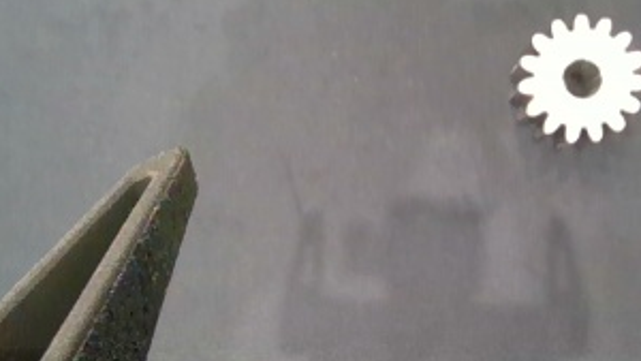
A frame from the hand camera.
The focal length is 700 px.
1. If the photo were rotated 360 degrees, which side would the gear end up on, right or left?
right
2. Would you be wrong to say the gear is in neither the centre nor the left of the picture?
no
